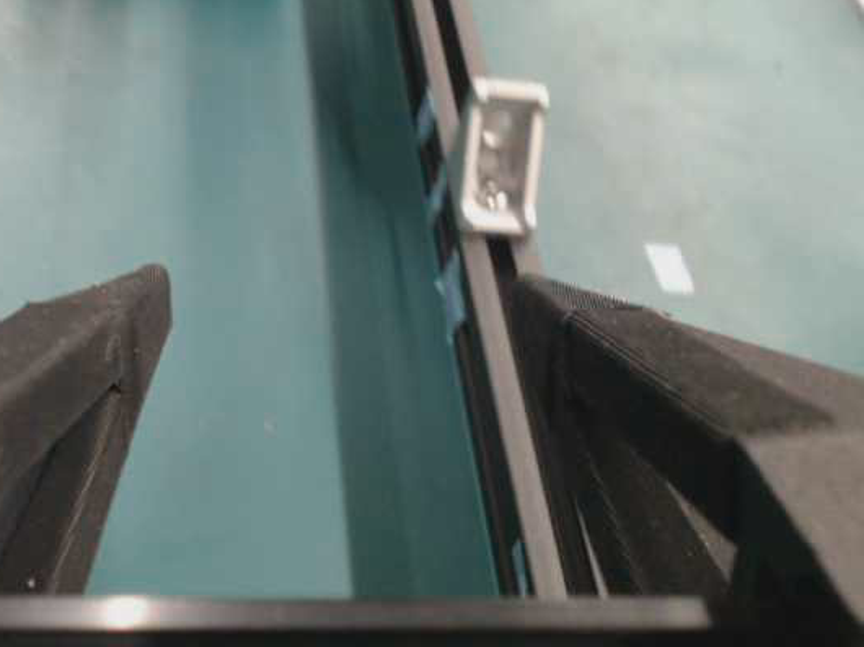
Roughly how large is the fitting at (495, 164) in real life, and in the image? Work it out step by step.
Actual size ≈ 3.8 cm
Endpoints: (488, 232), (505, 81)
Size in pixels = √((505 - 488)² + (232 - 81)²) = 152 px
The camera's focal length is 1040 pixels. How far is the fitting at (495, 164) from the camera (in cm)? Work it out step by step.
Distance = focal length × actual size / size in pixels = 1040 × 3.8 / 152 = 26.0 cm
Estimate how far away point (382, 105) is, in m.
0.342
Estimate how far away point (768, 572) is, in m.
0.088
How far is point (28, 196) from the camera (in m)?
0.291
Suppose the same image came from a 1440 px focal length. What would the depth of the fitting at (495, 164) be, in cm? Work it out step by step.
Distance = focal length × actual size / size in pixels = 1440 × 3.8 / 152 = 36.0 cm
